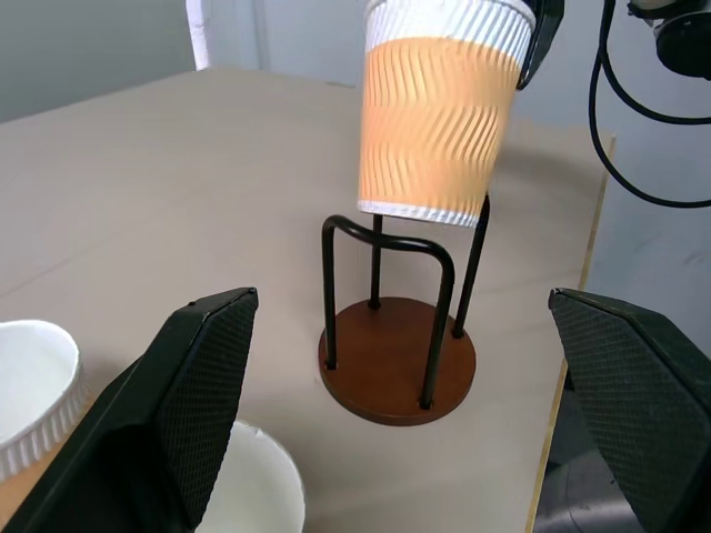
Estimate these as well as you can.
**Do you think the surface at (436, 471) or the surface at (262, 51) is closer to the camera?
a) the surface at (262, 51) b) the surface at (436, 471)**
b

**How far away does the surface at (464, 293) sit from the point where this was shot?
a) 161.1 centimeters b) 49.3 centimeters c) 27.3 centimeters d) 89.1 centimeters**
c

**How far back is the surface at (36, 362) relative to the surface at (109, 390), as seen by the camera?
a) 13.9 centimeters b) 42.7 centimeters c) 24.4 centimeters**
a

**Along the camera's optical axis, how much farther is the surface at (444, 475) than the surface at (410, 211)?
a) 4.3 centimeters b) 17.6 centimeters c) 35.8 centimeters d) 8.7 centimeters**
a

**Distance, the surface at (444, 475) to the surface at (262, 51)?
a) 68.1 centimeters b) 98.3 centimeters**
b

